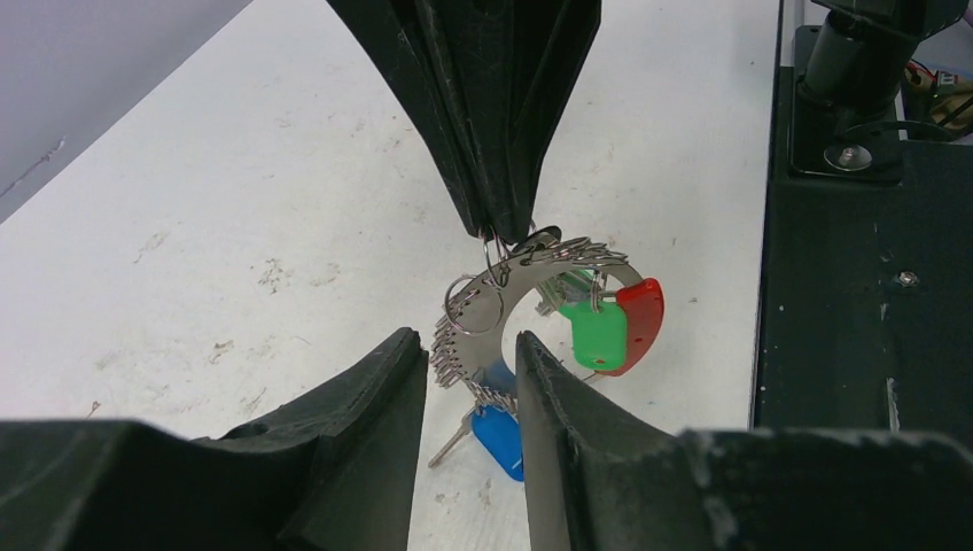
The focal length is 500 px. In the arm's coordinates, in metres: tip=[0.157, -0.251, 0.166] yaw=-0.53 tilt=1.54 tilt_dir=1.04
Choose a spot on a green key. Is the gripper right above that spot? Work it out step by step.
Green key: at (599, 327)
Where the gripper would land: (520, 484)
Gap right in the image ≈ 0.042 m
Gap up in the image ≈ 0.018 m
Image right, in the arm's axes = (cos(yaw), sin(yaw)) = (cos(-0.53), sin(-0.53)) = (0.863, -0.506)
Image up, in the arm's axes = (-sin(yaw), cos(yaw)) = (0.506, 0.863)
Move = gap right × image right + gap up × image up = 0.042 × (0.863, -0.506) + 0.018 × (0.506, 0.863) = (0.045, -0.006) m
Target = tip + move = (0.157, -0.251) + (0.045, -0.006) = (0.202, -0.257) m
Distance to move = √(0.045² + (-0.006)²) = 0.045 m
Lined up (within 0.02 m)? 0.045 ≥ 0.02, so no
